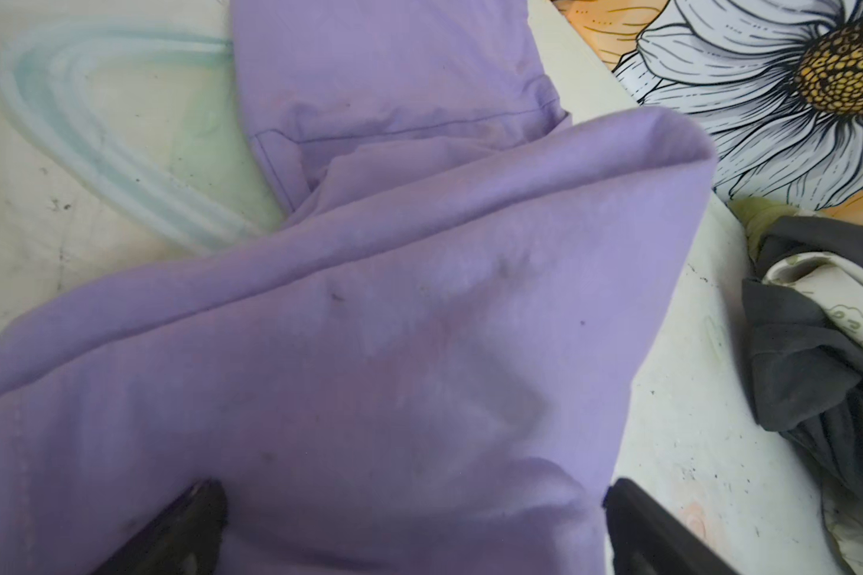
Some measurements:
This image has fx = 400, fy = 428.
(1) Estimate how much forward motion is left before the fingertips draw level with the dark grey garment at (828, 397). In cm, please.
Solution: 16.6cm.
(2) Estimate how much forward motion is left before the fingertips draw level with the lavender cloth at (462, 463). In cm, please.
Solution: 1.1cm.
(3) How far to the side of the end effector does the dark grey garment at (828, 397) lie, in cm?
Solution: Right 31.5cm.
